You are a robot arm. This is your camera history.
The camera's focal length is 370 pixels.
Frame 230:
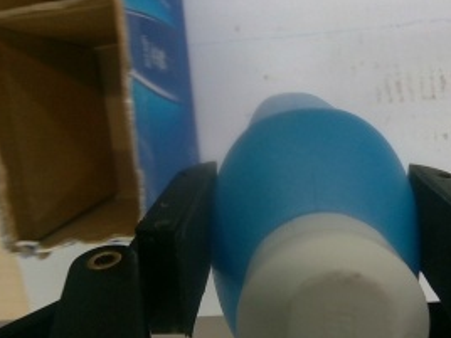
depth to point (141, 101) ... 0.242 m
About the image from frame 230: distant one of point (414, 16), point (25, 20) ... point (414, 16)
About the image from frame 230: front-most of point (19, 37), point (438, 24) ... point (19, 37)
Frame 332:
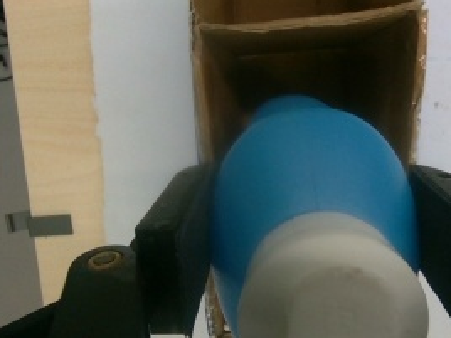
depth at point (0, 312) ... 1.186 m
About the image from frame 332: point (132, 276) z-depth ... 0.066 m
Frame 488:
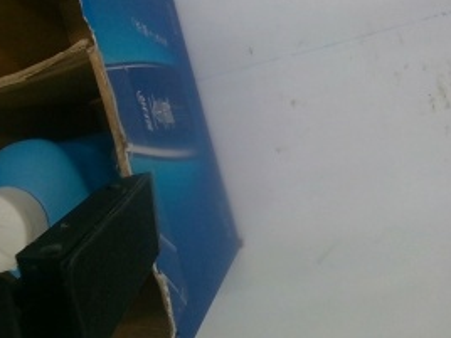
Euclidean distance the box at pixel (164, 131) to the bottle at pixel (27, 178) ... 0.073 m
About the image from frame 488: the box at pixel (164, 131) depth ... 0.213 m
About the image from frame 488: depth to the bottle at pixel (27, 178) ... 0.165 m
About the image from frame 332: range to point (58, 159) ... 0.378 m
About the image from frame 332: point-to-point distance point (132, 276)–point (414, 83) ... 0.136 m
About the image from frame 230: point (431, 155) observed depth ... 0.346 m
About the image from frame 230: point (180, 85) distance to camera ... 0.336 m
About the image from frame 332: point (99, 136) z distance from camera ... 0.351 m
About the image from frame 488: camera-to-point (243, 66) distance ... 0.304 m
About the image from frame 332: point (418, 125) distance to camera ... 0.149 m
